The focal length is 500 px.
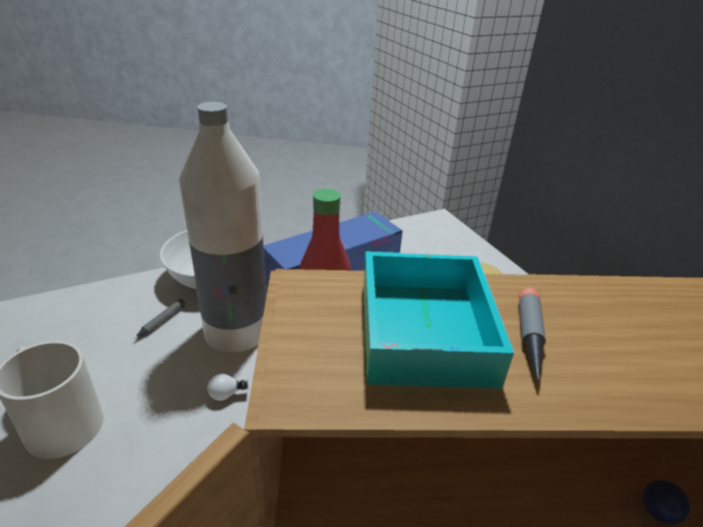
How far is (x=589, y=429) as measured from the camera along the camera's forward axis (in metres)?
0.335

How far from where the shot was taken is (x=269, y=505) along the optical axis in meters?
0.415

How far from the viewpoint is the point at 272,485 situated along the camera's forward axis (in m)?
0.442

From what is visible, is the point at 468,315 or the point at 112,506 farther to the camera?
the point at 112,506

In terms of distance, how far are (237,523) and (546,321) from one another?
28.9cm

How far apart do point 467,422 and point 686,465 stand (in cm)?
37.3

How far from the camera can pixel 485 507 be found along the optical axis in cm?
49.5

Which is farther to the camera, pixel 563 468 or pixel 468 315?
pixel 563 468

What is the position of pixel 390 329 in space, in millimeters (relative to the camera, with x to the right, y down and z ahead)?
(31, 53, 402)

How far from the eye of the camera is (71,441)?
52.2cm

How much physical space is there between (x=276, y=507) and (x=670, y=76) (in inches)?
29.88

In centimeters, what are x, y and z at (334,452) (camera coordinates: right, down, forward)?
(-1.8, 20.2, 53.7)

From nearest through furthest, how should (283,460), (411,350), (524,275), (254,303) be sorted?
(411,350)
(524,275)
(283,460)
(254,303)

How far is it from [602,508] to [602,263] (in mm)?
494

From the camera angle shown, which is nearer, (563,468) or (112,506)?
(112,506)

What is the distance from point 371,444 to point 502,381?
0.779 ft

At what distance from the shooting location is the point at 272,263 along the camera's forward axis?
0.731 metres

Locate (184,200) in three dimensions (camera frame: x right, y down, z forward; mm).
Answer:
(-185, -69, 555)

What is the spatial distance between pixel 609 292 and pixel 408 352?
0.238m

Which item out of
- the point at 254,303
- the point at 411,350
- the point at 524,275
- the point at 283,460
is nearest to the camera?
the point at 411,350

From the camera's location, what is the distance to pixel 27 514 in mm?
475

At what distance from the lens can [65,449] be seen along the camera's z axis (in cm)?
52.2

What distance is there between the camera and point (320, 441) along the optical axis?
547mm
